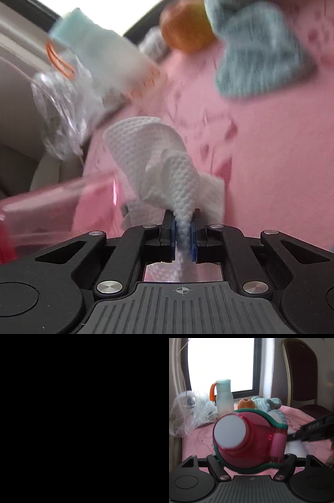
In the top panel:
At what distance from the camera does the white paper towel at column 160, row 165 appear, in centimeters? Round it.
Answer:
12 centimeters from the camera.
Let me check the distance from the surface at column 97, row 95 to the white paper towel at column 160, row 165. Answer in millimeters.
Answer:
Estimated: 249 millimeters.
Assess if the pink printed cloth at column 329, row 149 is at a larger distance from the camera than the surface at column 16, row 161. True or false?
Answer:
false
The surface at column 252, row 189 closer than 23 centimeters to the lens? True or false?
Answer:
true
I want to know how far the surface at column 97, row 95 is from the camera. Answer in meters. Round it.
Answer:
Depth: 0.33 meters.
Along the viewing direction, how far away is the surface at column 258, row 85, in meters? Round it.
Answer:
0.19 meters or so.
